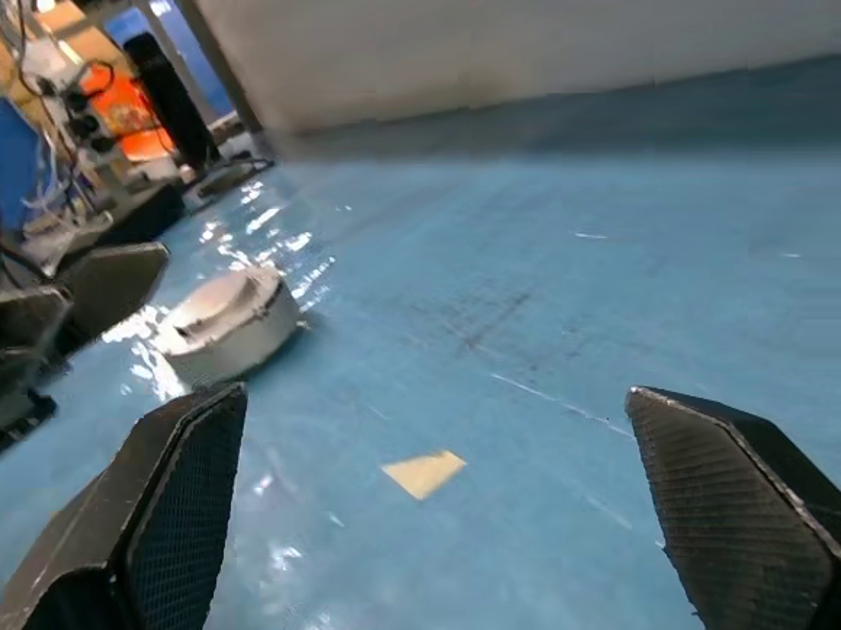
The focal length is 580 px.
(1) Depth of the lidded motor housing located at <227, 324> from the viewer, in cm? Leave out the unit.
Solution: 34.6
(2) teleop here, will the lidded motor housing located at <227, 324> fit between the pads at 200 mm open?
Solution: yes
